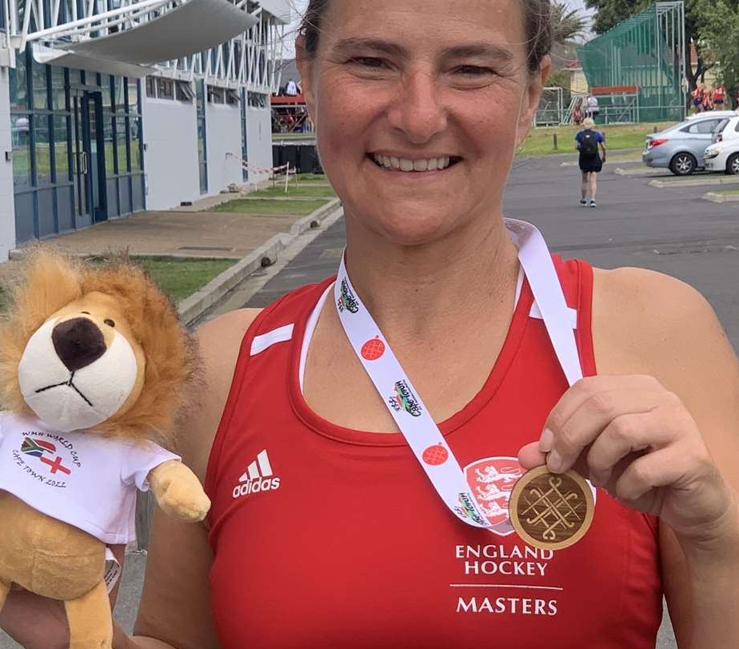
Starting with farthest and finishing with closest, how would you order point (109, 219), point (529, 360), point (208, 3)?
point (109, 219) → point (208, 3) → point (529, 360)

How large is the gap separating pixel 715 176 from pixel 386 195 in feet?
129

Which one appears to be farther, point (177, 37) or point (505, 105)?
point (177, 37)

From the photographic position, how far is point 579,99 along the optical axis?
15288mm

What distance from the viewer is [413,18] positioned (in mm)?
2024

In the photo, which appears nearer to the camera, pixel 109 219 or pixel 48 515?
pixel 48 515

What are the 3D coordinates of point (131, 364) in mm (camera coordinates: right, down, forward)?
(-323, 54, 1794)

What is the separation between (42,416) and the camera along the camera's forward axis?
5.80ft

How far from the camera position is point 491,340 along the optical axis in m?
2.10

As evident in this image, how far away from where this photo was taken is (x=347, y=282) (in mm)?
2237

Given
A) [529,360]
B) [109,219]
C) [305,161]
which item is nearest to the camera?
[529,360]

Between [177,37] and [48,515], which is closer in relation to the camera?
[48,515]

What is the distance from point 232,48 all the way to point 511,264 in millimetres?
42419

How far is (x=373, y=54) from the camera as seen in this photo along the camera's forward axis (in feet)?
6.73

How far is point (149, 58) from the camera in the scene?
25.7 m

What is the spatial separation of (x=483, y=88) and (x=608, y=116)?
71.7 m

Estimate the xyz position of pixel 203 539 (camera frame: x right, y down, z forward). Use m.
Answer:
(-0.28, 0.36, 2.20)

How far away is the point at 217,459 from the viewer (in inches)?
83.1

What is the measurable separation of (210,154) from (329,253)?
1869cm

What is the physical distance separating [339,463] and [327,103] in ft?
1.89

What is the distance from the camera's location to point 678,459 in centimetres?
162

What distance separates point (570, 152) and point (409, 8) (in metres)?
58.6

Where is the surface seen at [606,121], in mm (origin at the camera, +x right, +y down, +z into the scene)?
(12865, -11046, 71860)
